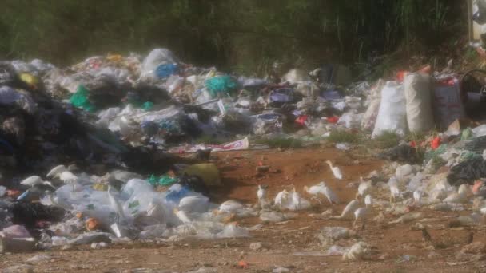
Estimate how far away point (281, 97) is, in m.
20.375
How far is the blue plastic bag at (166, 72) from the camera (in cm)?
2295.3
